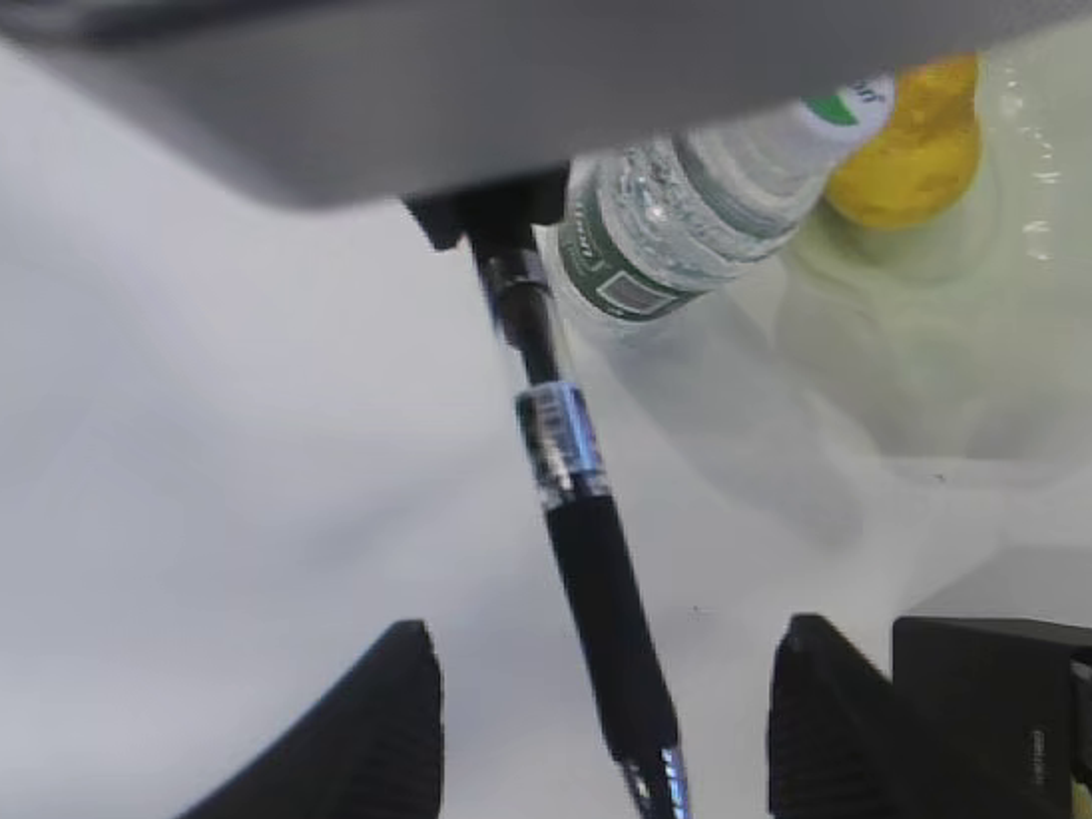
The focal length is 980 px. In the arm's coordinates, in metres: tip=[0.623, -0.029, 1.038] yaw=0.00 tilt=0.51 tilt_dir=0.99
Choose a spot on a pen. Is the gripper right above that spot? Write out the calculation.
Pen: at (588, 537)
Where the gripper would land: (389, 505)
Gap right in the image ~ 0.011 m
Gap up in the image ~ 0.009 m, ignoring height (the point only appears below the landing spot because of the viewpoint)
Image right, in the arm's axes = (cos(yaw), sin(yaw)) = (cos(0.00), sin(0.00)) = (1.000, 0.000)
Image up, in the arm's axes = (-sin(yaw), cos(yaw)) = (0.000, 1.000)
Move = gap right * image right + gap up * image up = 0.011 * (1.000, 0.000) + 0.009 * (0.000, 1.000) = (0.011, 0.009) m
Target = tip + move = (0.623, -0.029) + (0.011, 0.009) = (0.634, -0.020) m
Distance to move = sqrt(0.011**2 + 0.009**2) = 0.014 m
Lined up (within 0.02 m)? 0.014 < 0.02, so yes
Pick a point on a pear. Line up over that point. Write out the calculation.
Pear: at (911, 162)
Where the gripper would land: (389, 505)
Gap right in the image ~ 0.194 m
Gap up in the image ~ 0.131 m
Image right, in the arm's axes = (cos(yaw), sin(yaw)) = (cos(0.00), sin(0.00)) = (1.000, 0.000)
Image up, in the arm's axes = (-sin(yaw), cos(yaw)) = (0.000, 1.000)
Move = gap right * image right + gap up * image up = 0.194 * (1.000, 0.000) + 0.131 * (0.000, 1.000) = (0.194, 0.131) m
Target = tip + move = (0.623, -0.029) + (0.194, 0.131) = (0.817, 0.102) m
Distance to move = sqrt(0.194**2 + 0.131**2) = 0.234 m
Lined up already (within 0.02 m)? 0.234 >= 0.02, so no
